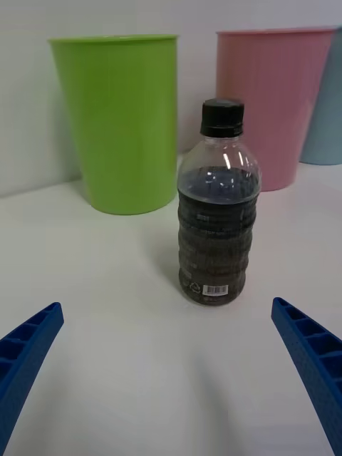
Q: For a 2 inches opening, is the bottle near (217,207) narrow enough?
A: no
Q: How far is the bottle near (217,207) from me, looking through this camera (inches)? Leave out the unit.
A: 8.3
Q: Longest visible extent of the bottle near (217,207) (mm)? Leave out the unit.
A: 182
